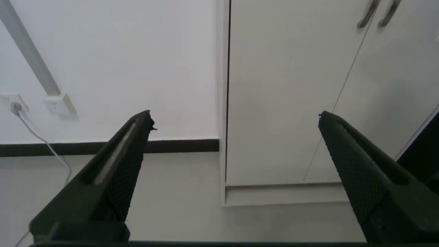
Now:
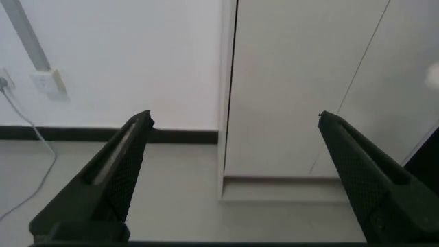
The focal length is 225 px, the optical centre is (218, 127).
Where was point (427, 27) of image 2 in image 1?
[396, 63]
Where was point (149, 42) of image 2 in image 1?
[151, 65]
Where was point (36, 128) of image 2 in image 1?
[49, 145]
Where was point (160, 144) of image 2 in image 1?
[165, 153]
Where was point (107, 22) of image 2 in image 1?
[111, 51]
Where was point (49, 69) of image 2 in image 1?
[59, 93]
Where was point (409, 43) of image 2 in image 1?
[382, 76]
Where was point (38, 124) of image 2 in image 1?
[51, 141]
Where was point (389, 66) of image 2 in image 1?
[367, 94]
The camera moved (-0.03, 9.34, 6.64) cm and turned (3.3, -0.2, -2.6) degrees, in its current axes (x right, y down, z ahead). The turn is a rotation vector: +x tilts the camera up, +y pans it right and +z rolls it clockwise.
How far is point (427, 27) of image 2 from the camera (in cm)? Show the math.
In image 1: (396, 63)
Lens distortion: small
With the camera's turn undone = (396, 63) rotated by (-3.3, 0.2, 2.6) degrees = (397, 85)
Shift in y = 85 - 27 = 58 px
Pixels from centre = 85 - 127 = -42 px
Depth = (focal length · move down - pixels from centre · move ahead) / shift = (225 · 9.34 - (-42) · 6.64) / 58 = (2101.5 - (-278.88)) / 58 = 2380.38 / 58 = 41.0 cm
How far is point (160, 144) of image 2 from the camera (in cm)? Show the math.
In image 1: (165, 153)
Lens distortion: small
With the camera's turn undone = (165, 153) rotated by (-3.3, 0.2, 2.6) degrees = (164, 164)
Shift in y = 164 - 144 = 20 px
Pixels from centre = 164 - 127 = 37 px
Depth = (focal length · move down - pixels from centre · move ahead) / shift = (225 · 9.34 - 37 · 6.64) / 20 = (2101.5 - 245.68) / 20 = 1855.82 / 20 = 92.8 cm
